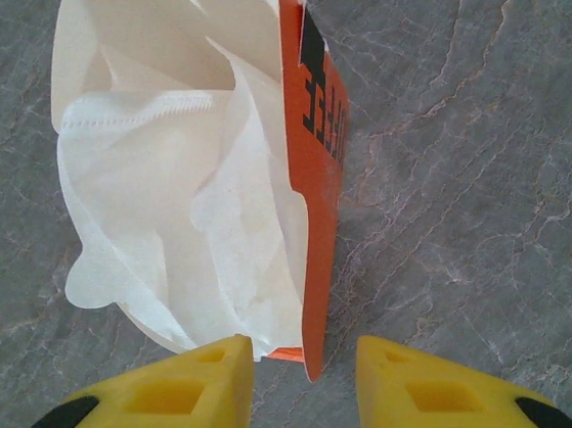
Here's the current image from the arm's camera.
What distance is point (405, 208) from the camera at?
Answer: 20.5 cm
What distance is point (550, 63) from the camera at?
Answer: 20.1 cm
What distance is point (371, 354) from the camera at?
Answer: 7.9 cm
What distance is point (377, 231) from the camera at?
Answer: 20.6 cm
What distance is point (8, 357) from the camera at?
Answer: 22.6 cm
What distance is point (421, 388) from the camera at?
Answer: 7.0 cm
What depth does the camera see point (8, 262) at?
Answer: 22.9 cm
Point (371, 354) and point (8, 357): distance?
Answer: 22.9 cm
